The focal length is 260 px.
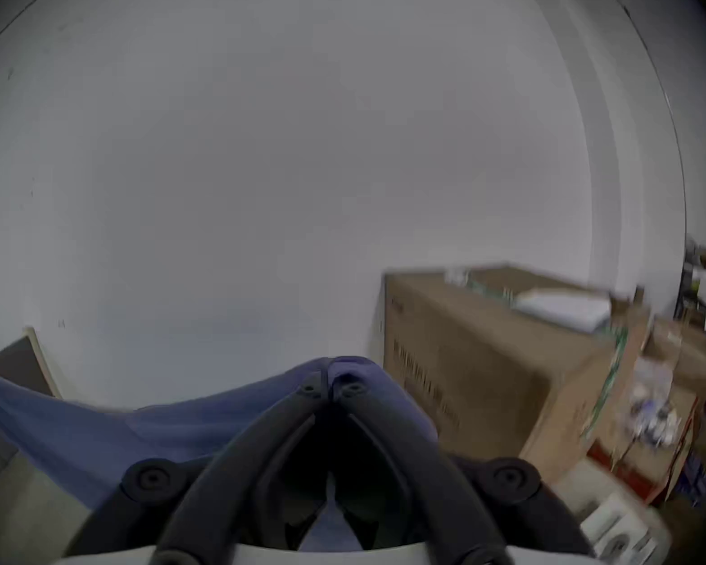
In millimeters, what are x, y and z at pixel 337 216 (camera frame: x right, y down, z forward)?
(-43, -190, 714)

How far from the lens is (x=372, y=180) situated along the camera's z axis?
712mm

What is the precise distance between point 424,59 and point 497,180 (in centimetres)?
50.9

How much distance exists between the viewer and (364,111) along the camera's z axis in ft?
2.14

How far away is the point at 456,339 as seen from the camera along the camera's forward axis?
431 mm

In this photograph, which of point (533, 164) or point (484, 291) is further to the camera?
point (533, 164)

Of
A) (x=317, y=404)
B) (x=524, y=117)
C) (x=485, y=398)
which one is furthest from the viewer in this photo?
(x=524, y=117)

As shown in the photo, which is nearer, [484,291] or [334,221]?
[484,291]

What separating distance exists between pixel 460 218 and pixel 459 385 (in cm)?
58.5

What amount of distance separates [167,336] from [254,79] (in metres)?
0.85

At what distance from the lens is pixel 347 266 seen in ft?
2.49

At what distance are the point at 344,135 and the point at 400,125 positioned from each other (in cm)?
18.6

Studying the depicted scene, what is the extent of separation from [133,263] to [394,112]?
3.077 ft

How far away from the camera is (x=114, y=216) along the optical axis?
21.00 inches

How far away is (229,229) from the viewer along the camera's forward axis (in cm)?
64.7

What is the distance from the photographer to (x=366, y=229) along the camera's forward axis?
744mm

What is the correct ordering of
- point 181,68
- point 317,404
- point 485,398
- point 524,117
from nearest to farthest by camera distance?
1. point 317,404
2. point 485,398
3. point 181,68
4. point 524,117

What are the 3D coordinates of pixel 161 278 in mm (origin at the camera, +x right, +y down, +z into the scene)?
(-573, -5, 624)

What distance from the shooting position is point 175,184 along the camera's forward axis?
1.874 feet

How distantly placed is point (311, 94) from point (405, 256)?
0.57 m

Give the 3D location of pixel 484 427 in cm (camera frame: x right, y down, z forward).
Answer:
(22.0, 23.8, 34.5)

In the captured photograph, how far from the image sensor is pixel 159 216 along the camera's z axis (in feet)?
1.91
